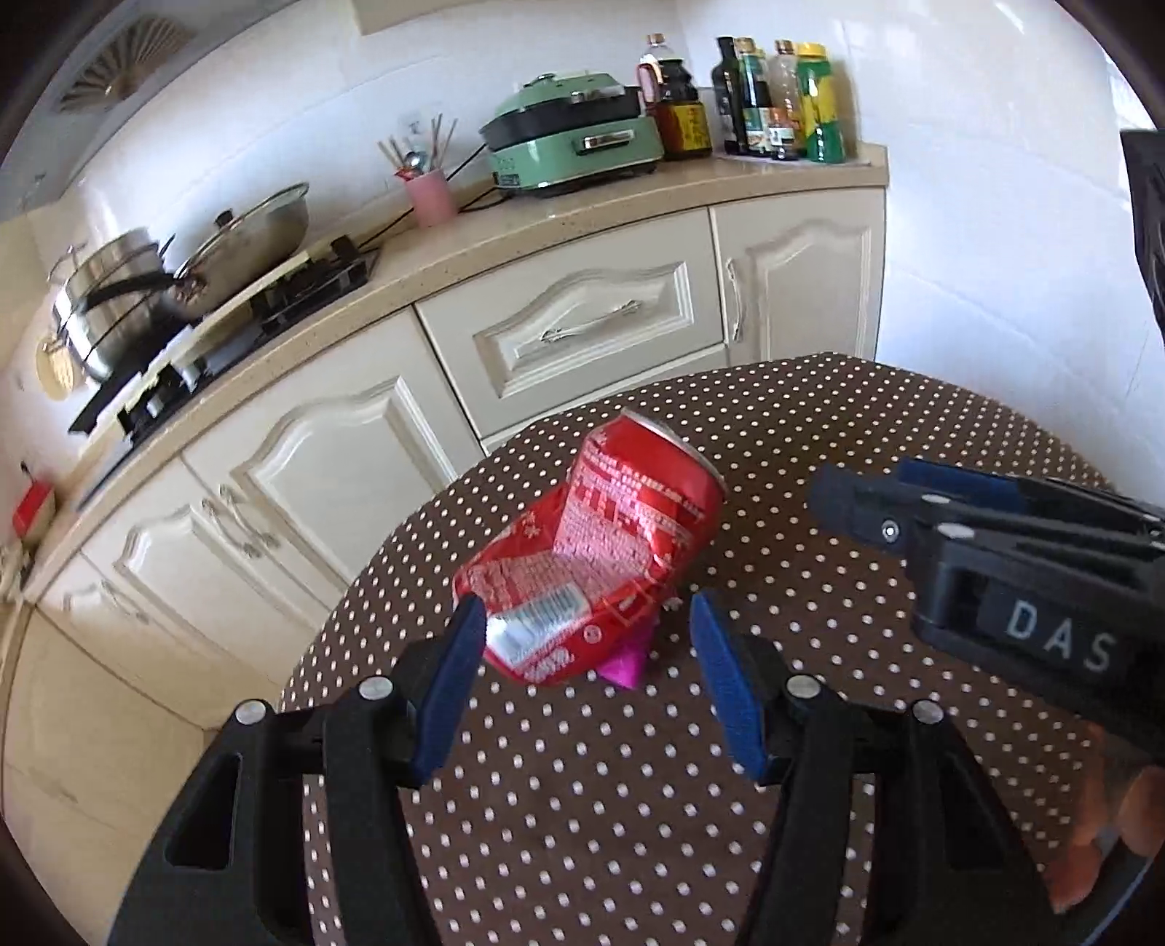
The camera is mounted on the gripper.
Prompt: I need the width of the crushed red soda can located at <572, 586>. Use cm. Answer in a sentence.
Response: I'd say 10.1 cm.

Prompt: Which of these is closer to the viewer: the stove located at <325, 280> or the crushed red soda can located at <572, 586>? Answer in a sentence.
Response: It looks like the crushed red soda can is nearer.

